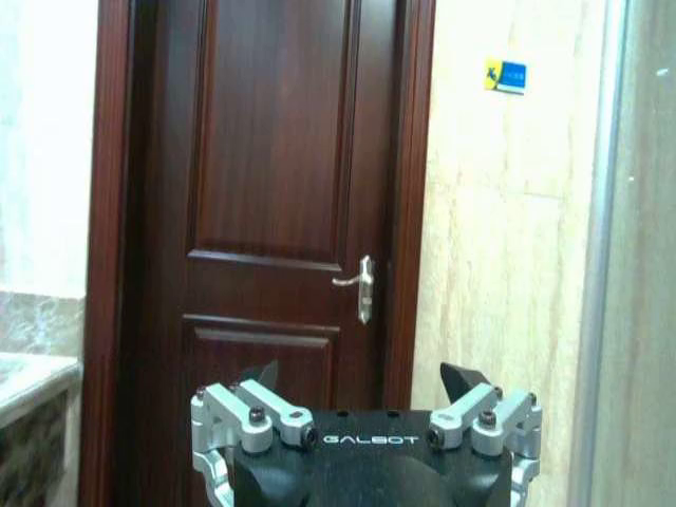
[request] Give me the depth of point x=147, y=324.
[reply] It's about 94.7 centimetres away.
[request] Give me the depth of point x=540, y=29.
[reply] It's about 96.9 centimetres away.
[request] Give me the depth of point x=623, y=236.
[reply] It's about 91.6 centimetres away.
[request] Give me the depth of point x=524, y=259.
[reply] It's about 96.7 centimetres away.
